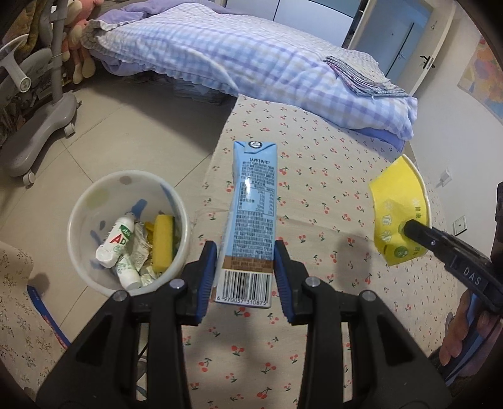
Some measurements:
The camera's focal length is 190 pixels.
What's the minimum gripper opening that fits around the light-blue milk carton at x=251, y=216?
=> The breadth of the light-blue milk carton at x=251, y=216 is about 3.0 centimeters.
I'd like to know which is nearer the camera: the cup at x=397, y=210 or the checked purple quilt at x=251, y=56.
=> In this photo, of the cup at x=397, y=210 and the checked purple quilt at x=251, y=56, the one closer to the camera is the cup.
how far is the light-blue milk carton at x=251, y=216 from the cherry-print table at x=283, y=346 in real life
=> From the cherry-print table at x=283, y=346 to the light-blue milk carton at x=251, y=216 it is 16.7 centimeters.
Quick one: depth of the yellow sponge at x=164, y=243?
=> The camera is separated from the yellow sponge at x=164, y=243 by 27.5 centimeters.
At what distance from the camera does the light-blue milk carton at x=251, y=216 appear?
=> The light-blue milk carton at x=251, y=216 sits 11.6 centimeters from the camera.
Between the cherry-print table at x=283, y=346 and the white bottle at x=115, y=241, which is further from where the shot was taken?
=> Between the white bottle at x=115, y=241 and the cherry-print table at x=283, y=346, the greater distance from the camera belongs to the white bottle.
